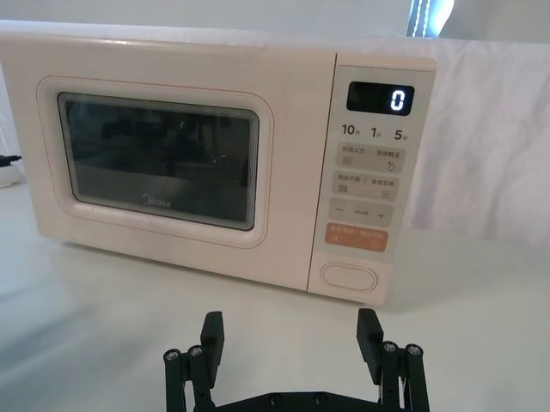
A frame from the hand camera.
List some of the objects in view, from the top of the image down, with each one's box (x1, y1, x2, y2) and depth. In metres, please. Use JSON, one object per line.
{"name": "white fabric sheet", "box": [0, 21, 550, 246], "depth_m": 0.589}
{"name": "pink microwave oven", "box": [0, 34, 436, 304], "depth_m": 0.320}

